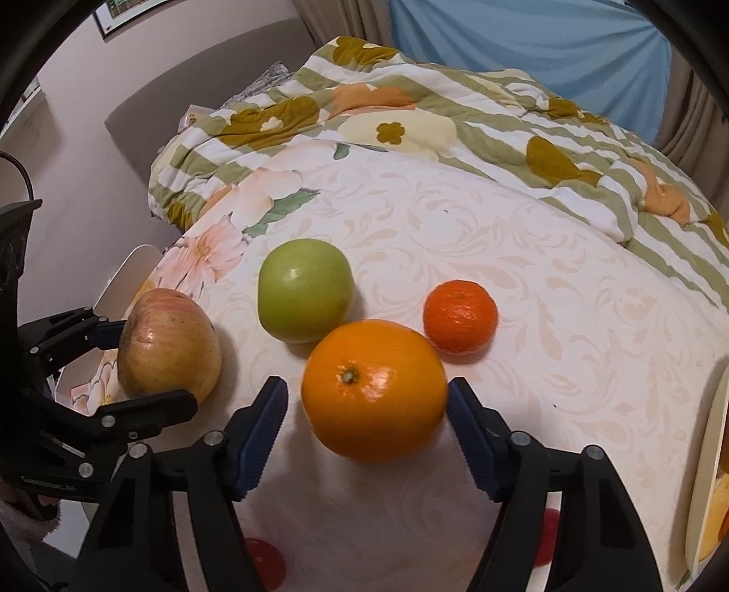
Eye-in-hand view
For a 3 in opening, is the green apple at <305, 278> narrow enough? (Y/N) Y
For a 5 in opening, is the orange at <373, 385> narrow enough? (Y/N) Y
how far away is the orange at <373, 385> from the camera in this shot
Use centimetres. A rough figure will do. 9 cm
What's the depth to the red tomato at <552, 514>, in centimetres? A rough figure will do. 7 cm
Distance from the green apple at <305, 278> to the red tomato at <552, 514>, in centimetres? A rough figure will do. 15 cm
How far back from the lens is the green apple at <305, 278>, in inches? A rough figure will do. 5 in
